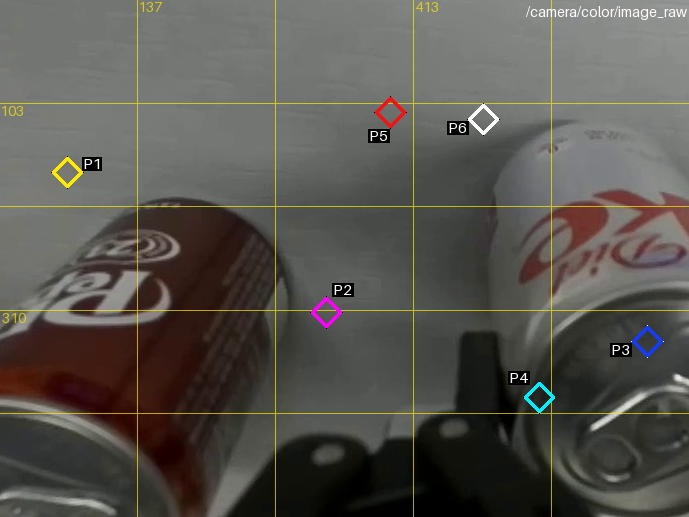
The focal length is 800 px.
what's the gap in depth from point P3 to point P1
approximately 10.9 centimeters
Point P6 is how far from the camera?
approximately 22.0 centimeters
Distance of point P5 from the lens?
approximately 22.3 centimeters
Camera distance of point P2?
approximately 24.9 centimeters
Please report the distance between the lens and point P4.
approximately 13.9 centimeters
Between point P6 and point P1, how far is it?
approximately 11.7 centimeters
